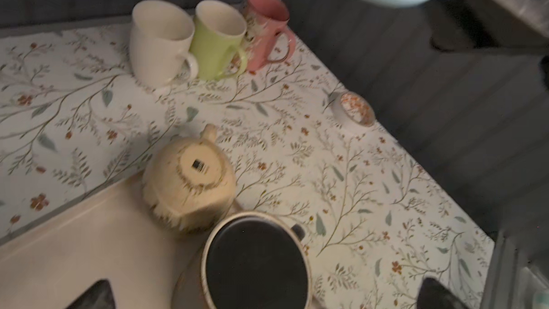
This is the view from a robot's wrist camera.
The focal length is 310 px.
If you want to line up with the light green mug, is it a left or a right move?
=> Left.
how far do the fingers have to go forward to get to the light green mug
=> 0.399 m.
